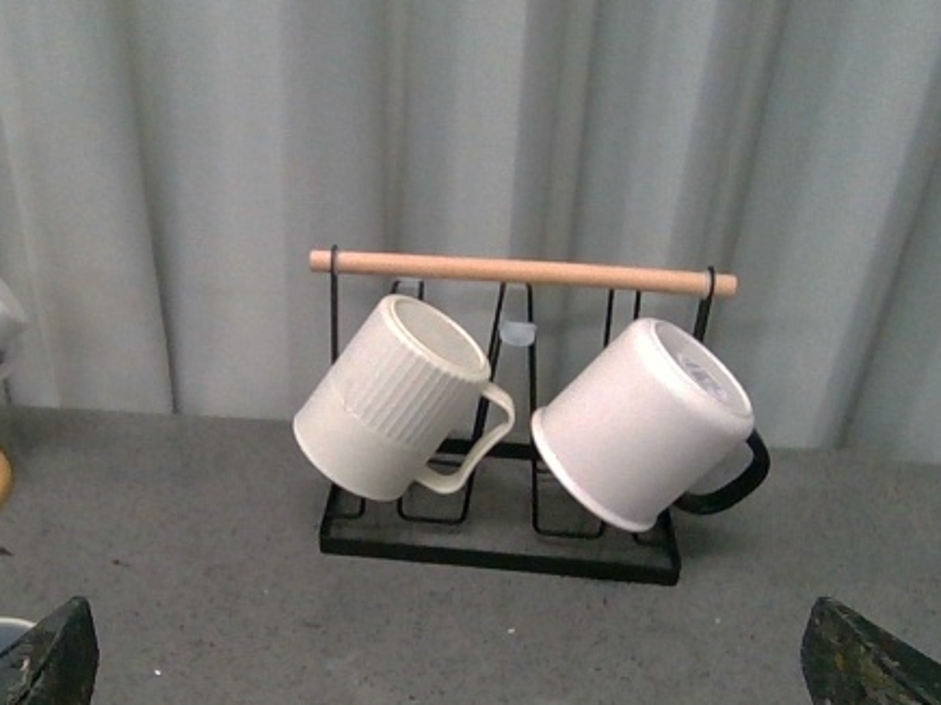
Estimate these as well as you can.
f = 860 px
[INFO] the cup at pixel (412, 375) along-axis distance ahead of gripper: 34 cm
